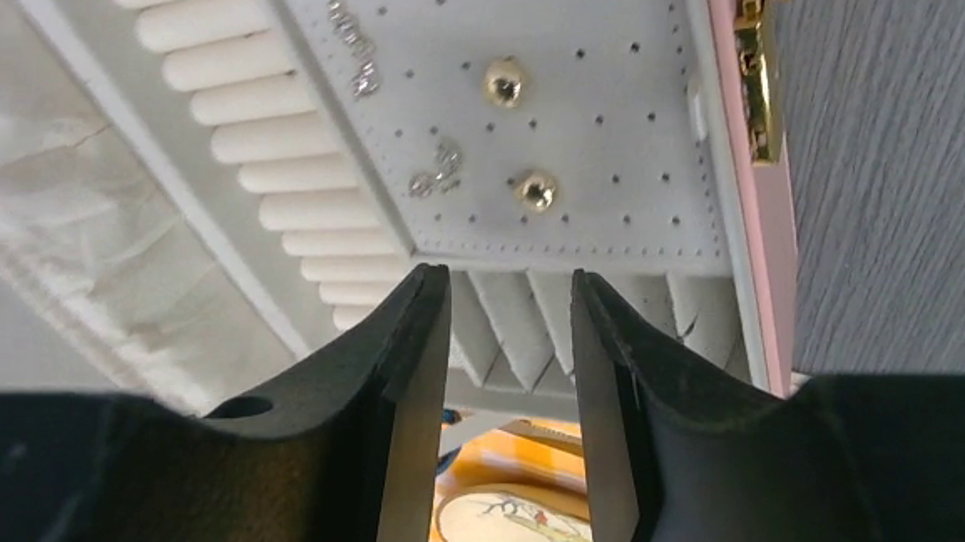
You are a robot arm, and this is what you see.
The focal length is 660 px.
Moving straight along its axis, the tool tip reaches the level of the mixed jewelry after 3 centimeters.
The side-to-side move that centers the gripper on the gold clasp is 5 centimeters to the right.
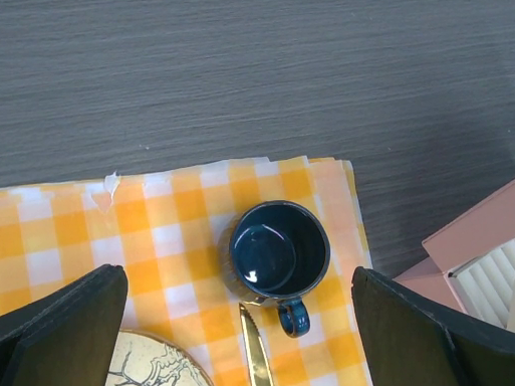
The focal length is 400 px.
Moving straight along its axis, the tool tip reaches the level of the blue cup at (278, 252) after 12 centimeters.
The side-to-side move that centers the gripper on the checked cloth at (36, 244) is 16 centimeters to the left.
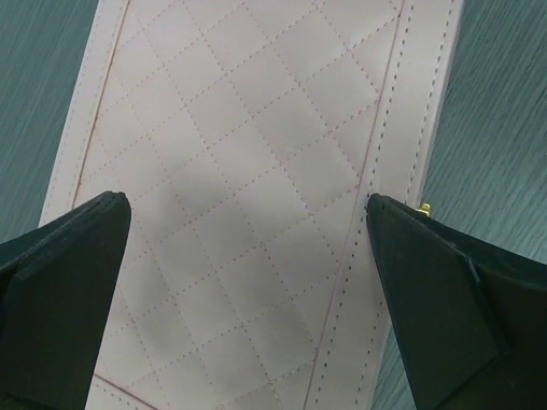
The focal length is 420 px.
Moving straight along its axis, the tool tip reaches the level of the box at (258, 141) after 3 centimeters.
